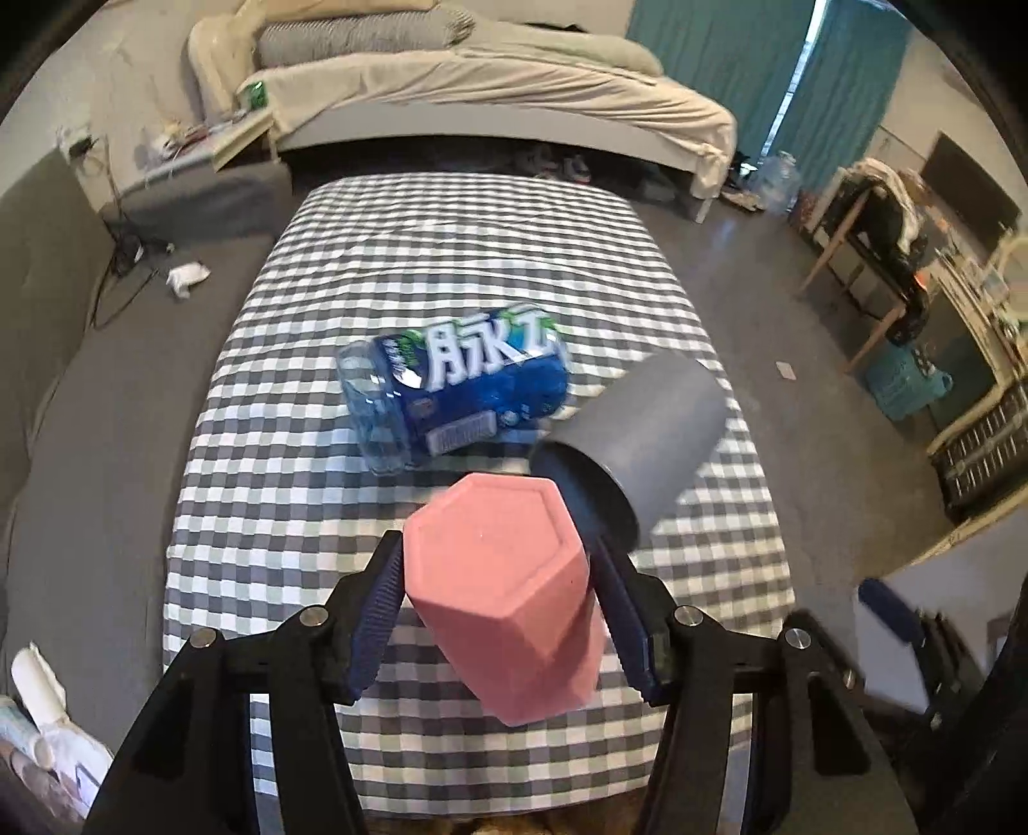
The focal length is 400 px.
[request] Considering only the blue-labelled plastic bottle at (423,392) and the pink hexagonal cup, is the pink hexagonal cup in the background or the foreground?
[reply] the foreground
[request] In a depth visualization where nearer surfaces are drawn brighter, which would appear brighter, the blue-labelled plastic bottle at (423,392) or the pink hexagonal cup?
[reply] the pink hexagonal cup
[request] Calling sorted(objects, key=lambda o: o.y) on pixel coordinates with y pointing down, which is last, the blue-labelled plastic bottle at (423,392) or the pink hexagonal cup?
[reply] the pink hexagonal cup
